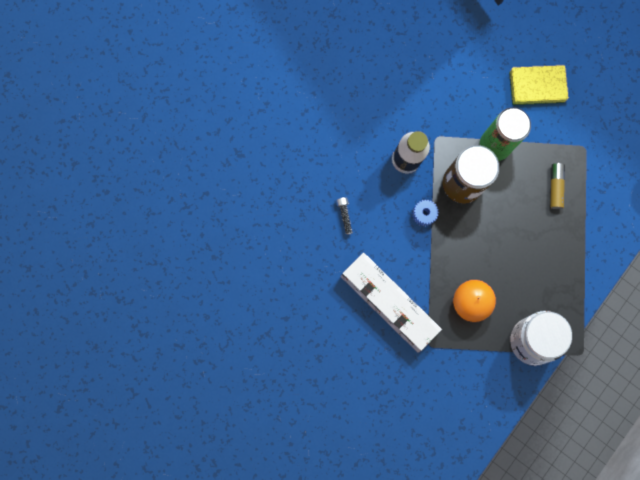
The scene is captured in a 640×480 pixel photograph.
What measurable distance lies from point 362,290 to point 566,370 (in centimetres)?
105.3

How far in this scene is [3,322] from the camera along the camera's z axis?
2009 mm

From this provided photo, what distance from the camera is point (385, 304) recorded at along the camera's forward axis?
202.4cm

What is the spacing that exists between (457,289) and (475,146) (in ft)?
0.729

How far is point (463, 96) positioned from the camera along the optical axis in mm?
2128

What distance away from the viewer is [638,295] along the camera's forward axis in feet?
9.775

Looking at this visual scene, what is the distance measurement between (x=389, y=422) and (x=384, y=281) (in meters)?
0.215

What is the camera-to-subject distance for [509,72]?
2137 mm

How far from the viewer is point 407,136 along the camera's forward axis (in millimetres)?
2011

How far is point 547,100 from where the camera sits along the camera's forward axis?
6.942 ft

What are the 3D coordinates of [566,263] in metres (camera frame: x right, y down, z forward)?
(0.388, 0.037, 2.093)

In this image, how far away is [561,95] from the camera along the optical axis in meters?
2.116

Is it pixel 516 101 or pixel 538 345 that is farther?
pixel 516 101

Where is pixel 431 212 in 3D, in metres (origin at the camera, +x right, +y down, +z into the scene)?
(0.173, -0.043, 2.066)

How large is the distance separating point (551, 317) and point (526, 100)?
1.190 ft

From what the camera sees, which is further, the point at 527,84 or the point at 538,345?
the point at 527,84
